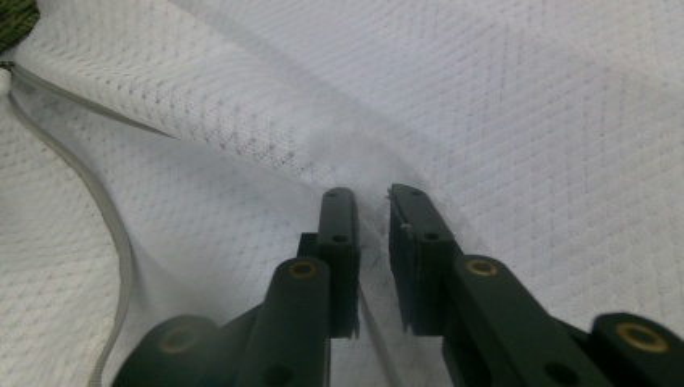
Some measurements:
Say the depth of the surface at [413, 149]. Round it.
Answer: 0.14 metres.
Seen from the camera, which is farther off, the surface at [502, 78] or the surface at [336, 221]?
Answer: The surface at [502, 78].
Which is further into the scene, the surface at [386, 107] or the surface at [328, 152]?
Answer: The surface at [386, 107].
